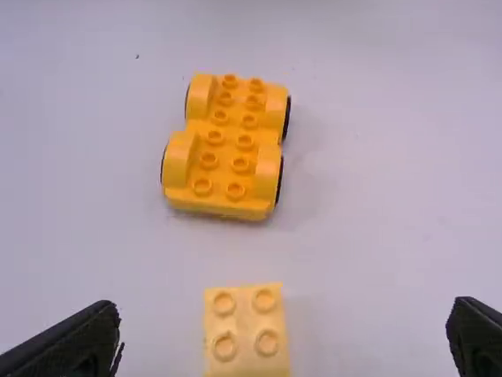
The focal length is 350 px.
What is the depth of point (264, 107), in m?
0.204
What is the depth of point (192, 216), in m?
0.184
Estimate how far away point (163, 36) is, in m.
0.269
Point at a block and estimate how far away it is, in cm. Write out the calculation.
Position in the image: (246, 342)
Edges: (205, 341), (287, 341)
Span in pixels = 287 − 205 = 82 px
Physical span ≈ 3.1 cm
Depth = focal length × physical span ÷ span in pixels = 350 × 3.1 ÷ 82 = 13.2 cm
